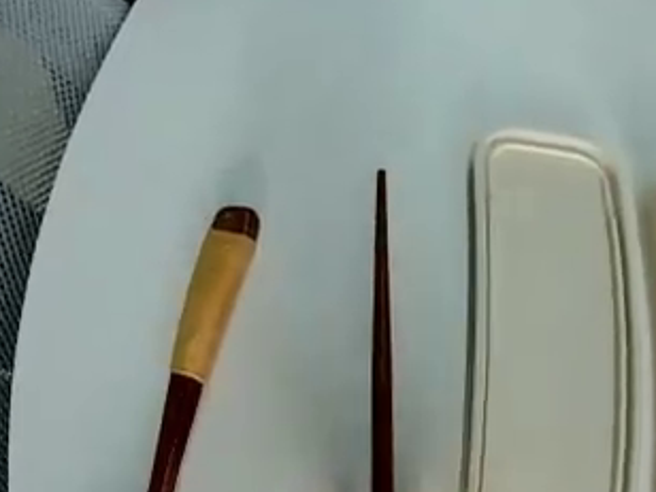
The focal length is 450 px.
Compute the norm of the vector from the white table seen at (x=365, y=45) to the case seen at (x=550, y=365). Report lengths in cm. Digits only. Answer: 14.2
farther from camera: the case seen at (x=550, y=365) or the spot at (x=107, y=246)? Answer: spot at (x=107, y=246)
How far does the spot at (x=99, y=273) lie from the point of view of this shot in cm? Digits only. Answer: 14.8
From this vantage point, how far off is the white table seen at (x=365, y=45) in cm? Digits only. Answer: 17.5
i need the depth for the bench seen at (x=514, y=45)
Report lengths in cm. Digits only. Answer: 17.2
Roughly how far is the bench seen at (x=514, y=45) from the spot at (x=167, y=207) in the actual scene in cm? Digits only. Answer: 15.7
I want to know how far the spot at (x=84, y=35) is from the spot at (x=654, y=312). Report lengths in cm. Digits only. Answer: 27.7
